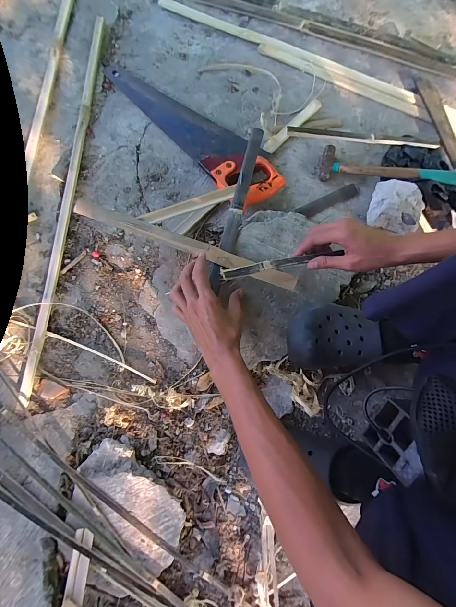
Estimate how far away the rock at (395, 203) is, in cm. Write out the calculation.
Opposite edges: (371, 199), (422, 212)
True size ≈ 10.7 cm
Apparent size = √((422 − 371)² + (212 − 199)²) = 53 px
Focal length ≈ 290 px
Distance = focal length × true size / apparent size = 290 × 10.7 / 53 = 58.5 cm
